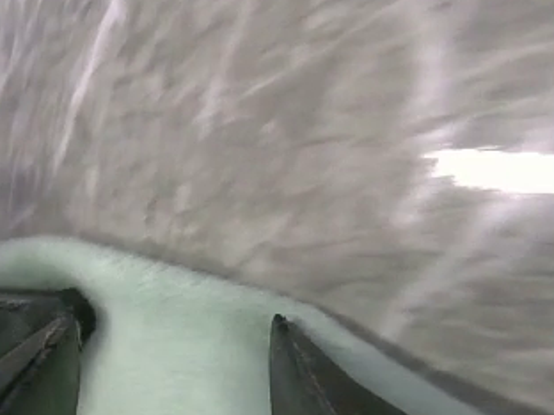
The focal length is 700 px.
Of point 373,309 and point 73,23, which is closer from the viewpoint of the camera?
point 373,309

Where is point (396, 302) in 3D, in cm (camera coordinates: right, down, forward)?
(2.2, 1.8, 13.4)

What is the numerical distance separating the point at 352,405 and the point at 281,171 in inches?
2.87

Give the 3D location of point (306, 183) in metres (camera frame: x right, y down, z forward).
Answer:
(0.006, -0.005, 0.155)

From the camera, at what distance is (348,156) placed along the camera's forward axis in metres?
0.15

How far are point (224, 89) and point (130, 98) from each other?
0.155ft

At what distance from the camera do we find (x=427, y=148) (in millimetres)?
132

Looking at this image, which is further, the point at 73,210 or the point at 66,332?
the point at 73,210

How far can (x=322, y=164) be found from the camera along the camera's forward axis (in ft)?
0.50

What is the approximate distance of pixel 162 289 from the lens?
0.611 ft

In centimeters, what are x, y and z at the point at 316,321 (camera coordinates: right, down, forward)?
(0.8, 2.4, 14.5)

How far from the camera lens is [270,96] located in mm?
165

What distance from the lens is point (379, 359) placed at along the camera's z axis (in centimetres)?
13.3

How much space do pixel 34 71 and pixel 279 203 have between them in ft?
0.51

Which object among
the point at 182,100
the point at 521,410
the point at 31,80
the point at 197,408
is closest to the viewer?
the point at 521,410

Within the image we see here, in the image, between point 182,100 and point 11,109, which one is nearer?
point 182,100

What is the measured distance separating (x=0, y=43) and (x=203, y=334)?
19.5 centimetres

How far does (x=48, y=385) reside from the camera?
11.4cm

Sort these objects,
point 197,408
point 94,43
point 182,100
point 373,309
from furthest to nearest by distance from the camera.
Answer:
point 94,43, point 182,100, point 197,408, point 373,309

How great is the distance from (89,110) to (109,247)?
0.161 feet

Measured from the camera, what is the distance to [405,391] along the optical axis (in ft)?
0.43

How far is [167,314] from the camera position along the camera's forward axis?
0.601ft

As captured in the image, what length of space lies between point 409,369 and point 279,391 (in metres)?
0.02
